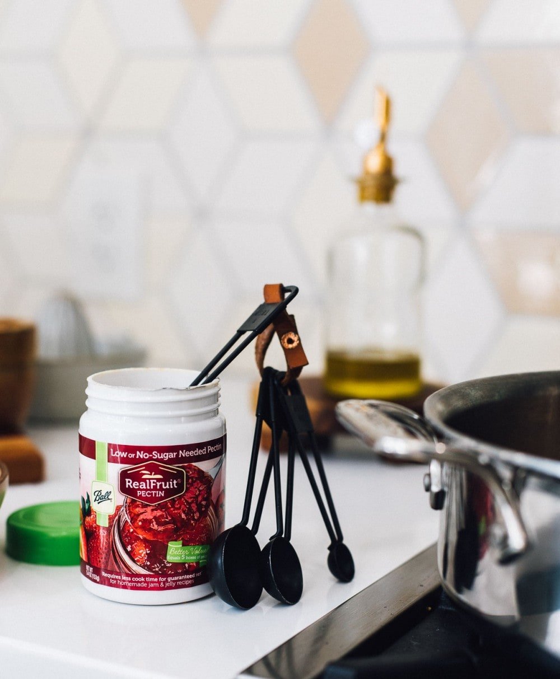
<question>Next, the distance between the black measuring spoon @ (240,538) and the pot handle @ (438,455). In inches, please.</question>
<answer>My estimate is 6.1in.</answer>
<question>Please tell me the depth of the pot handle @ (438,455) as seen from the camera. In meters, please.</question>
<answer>That's 0.599m.</answer>
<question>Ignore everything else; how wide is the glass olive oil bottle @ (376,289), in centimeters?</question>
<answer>Something like 7.7cm.</answer>
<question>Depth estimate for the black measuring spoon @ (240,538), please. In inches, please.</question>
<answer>It's 27.8in away.</answer>
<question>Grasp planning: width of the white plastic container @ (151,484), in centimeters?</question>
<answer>7.6cm or so.</answer>
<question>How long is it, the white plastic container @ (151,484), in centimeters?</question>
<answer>It measures roughly 12.5cm.</answer>
